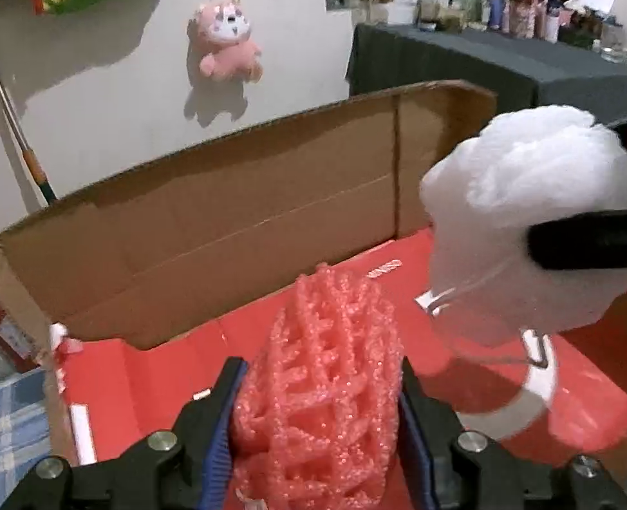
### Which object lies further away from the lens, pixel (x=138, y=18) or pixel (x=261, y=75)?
I'd go with pixel (x=261, y=75).

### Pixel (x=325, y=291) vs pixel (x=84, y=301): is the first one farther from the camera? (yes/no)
no

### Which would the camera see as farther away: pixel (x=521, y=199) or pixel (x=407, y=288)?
It would be pixel (x=407, y=288).

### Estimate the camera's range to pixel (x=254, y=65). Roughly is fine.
The depth is 97 cm.

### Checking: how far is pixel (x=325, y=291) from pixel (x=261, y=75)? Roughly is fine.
Around 110 cm, point to point.

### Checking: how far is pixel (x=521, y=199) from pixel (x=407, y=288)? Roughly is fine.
Approximately 20 cm.

